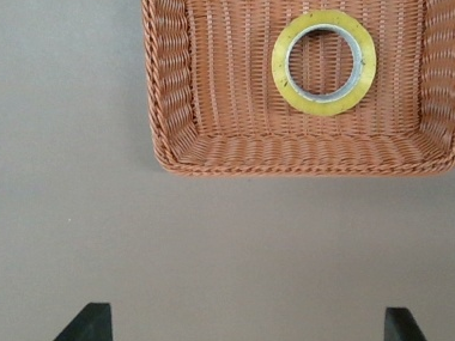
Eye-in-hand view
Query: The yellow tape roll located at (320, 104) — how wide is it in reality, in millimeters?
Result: 111 mm
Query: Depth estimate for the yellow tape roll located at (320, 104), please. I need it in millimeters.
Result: 511 mm
